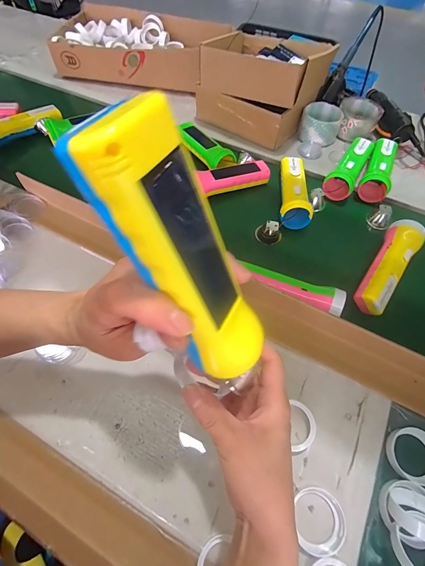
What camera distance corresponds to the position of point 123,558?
0.275 m

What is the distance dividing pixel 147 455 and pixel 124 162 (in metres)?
0.330

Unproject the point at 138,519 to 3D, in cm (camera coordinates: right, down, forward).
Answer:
(-7.6, 24.3, 29.2)

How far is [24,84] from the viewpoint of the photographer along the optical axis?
78.2cm

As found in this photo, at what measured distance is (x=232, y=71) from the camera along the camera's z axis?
20.23 inches

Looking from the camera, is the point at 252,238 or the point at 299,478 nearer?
the point at 299,478

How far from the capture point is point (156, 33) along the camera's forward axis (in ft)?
2.473

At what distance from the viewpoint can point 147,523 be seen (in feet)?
0.951

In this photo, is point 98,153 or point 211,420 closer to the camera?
point 98,153

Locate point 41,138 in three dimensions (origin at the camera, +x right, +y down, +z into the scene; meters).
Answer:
(-0.365, -0.309, 0.606)

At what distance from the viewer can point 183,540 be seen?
0.927 feet

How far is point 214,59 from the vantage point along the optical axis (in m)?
0.517

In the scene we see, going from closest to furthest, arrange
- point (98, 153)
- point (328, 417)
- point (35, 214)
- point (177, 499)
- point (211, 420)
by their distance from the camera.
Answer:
point (98, 153)
point (211, 420)
point (177, 499)
point (328, 417)
point (35, 214)

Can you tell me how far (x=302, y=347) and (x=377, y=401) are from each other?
10.4cm

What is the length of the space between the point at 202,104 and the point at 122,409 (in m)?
0.616

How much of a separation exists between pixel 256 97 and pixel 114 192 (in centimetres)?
54.4

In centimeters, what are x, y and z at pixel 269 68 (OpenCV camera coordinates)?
(9.7, -36.2, 47.9)

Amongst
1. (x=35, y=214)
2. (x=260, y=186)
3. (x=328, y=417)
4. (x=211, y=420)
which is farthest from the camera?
(x=260, y=186)

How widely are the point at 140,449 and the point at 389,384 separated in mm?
308

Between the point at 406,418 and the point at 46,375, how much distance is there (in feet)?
1.446

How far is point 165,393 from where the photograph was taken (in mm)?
351

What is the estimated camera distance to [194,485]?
306mm

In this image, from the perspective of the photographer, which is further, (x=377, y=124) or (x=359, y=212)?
(x=377, y=124)
